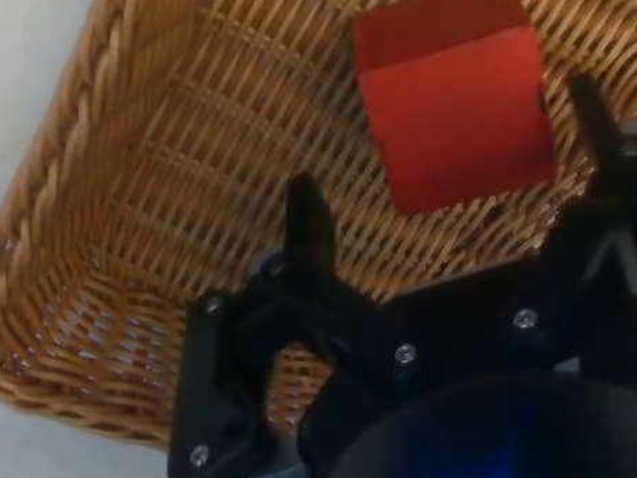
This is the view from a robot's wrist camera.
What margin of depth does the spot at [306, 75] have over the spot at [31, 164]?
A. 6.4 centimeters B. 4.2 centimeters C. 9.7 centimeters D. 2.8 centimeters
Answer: B. 4.2 centimeters
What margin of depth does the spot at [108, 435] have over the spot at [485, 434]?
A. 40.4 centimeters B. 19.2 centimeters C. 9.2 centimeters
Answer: B. 19.2 centimeters
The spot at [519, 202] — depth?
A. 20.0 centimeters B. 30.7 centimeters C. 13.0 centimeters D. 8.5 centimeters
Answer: B. 30.7 centimeters
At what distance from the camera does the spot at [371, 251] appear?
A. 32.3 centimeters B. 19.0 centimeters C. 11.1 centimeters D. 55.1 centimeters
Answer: A. 32.3 centimeters
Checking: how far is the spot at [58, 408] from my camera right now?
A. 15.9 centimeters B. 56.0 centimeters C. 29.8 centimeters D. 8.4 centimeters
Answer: C. 29.8 centimeters
